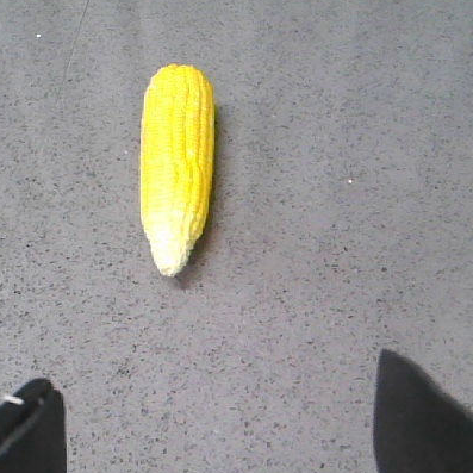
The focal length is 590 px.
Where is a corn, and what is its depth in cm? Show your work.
Location: (180, 111)
Edges: (141, 170), (211, 170)
Size in the image = 211 - 141 = 70 px
Real size: about 4.5 cm
Depth = focal length * real size / size in the image = 590 * 4.5 / 70 = 37.9 cm
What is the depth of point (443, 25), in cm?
54.8
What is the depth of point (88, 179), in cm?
41.8
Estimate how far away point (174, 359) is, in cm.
32.3
